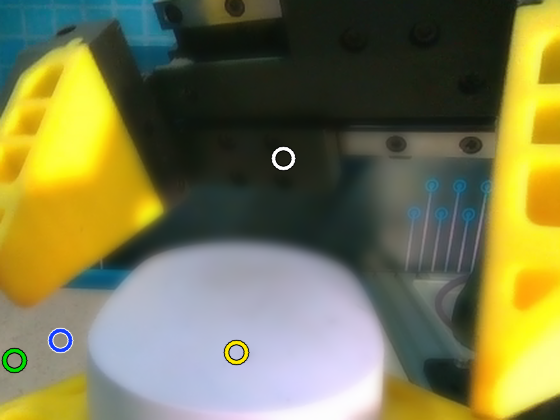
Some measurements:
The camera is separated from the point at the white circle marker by 15.3 centimeters.
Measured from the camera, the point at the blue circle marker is 49.8 centimeters away.
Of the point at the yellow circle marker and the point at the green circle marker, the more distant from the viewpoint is the point at the green circle marker.
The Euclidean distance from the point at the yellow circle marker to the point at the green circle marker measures 49.3 centimeters.
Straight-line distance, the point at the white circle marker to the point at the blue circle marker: 44.3 centimeters.
